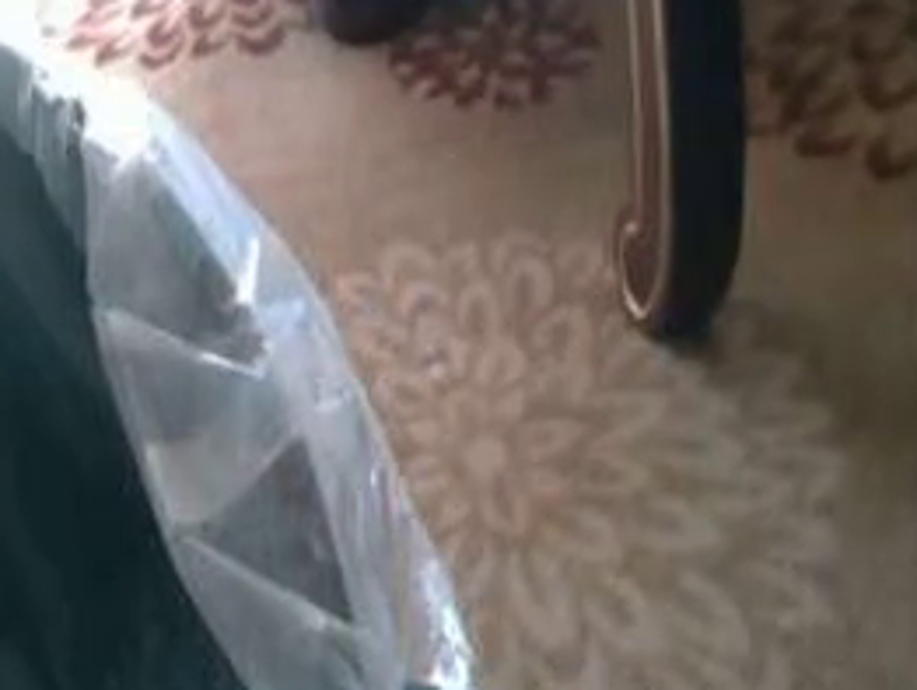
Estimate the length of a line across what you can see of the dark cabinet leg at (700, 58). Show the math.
Real size ≈ 6.3 cm
Edge pixels: (635, 57), (740, 59)
Apparent size = √((740 − 635)² + (59 − 57)²) = 105 px
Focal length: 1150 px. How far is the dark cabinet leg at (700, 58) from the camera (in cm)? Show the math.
Depth = focal length × real size / apparent size = 1150 × 6.3 / 105 = 69.0 cm
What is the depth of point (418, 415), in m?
0.80
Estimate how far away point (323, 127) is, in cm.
110.1
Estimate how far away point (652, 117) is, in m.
0.74
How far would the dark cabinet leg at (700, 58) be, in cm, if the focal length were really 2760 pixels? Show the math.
Depth = focal length × real size / apparent size = 2760 × 6.3 / 105 = 165.6 cm
